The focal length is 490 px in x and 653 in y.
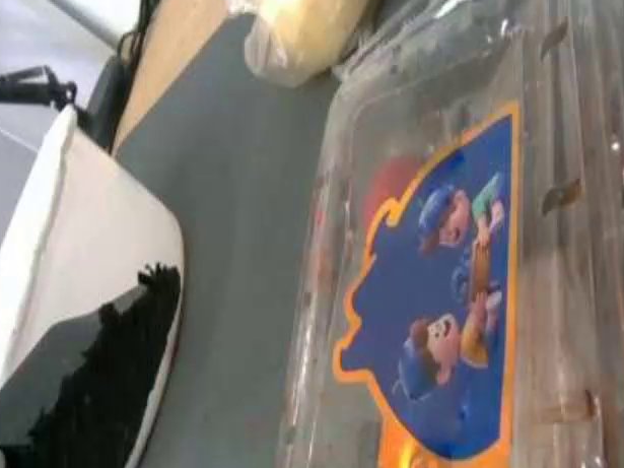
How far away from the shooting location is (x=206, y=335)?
0.928 feet

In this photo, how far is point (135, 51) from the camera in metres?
0.741

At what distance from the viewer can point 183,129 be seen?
0.444m

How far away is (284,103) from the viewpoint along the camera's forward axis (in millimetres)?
295

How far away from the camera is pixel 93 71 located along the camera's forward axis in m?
0.948

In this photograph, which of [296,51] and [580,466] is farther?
[296,51]

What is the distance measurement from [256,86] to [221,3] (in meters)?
0.174

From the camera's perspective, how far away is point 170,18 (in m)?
0.659

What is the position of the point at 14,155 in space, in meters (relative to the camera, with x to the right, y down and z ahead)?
(-0.670, -0.130, 1.165)

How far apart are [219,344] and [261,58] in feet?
0.384

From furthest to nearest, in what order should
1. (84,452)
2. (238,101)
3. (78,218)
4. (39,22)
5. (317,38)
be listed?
(39,22), (238,101), (78,218), (317,38), (84,452)

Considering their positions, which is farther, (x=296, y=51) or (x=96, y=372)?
(x=296, y=51)

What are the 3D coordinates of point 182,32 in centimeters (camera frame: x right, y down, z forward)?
(-14.4, -16.7, 57.4)

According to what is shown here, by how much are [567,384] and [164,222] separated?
0.997ft

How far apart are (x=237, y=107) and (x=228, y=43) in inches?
3.37

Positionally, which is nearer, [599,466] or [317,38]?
[599,466]

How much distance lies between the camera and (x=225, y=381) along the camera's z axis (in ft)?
0.819

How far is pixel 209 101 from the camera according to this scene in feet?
1.348

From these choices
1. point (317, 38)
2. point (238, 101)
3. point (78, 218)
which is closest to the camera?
point (317, 38)

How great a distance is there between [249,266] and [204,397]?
0.057 meters

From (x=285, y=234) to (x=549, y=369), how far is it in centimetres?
16.5

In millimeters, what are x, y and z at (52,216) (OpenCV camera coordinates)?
(-138, -6, 271)

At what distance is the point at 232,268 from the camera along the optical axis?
28.2cm
